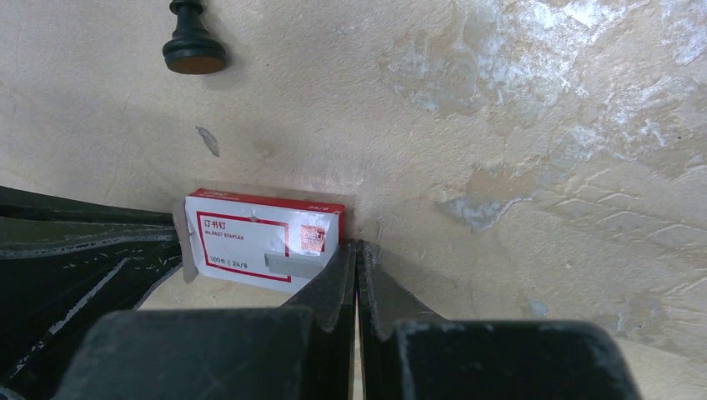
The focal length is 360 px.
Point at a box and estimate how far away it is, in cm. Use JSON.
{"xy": [263, 239], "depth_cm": 14.6}
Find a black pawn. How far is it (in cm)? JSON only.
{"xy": [195, 54], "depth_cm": 12.3}
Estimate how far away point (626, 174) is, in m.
0.117
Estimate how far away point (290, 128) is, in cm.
14.2
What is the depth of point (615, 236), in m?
0.124
